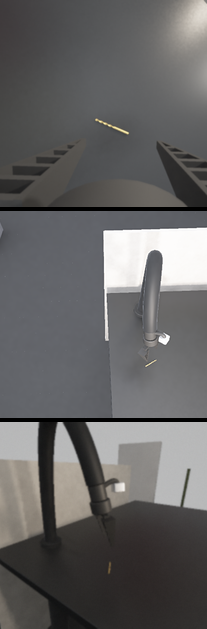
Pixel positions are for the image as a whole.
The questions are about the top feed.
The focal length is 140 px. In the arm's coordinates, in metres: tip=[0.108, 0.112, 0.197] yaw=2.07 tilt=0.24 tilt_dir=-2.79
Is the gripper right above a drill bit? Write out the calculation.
Drill bit: pixel (113, 127)
Going straight down, the gripper lands at: (119, 132)
Error right in the image ~ -0.010 m
Error up in the image ~ 0.010 m
Image right, in the arm's axes = (cos(yaw), sin(yaw)) = (cos(2.07), sin(2.07)) = (-0.479, 0.878)
Image up, in the arm's axes = (-sin(yaw), cos(yaw)) = (-0.878, -0.479)
Move = error right * image right + error up * image up = -0.010 * (-0.479, 0.878) + 0.010 * (-0.878, -0.479) = (-0.004, -0.014) m
New position = tip + move = (0.108, 0.112) + (-0.004, -0.014) = (0.104, 0.098) m
Distance to move = sqrt((-0.004)**2 + (-0.014)**2) = 0.015 m
Lined up (within 0.02 m)? 0.015 < 0.02, so yes
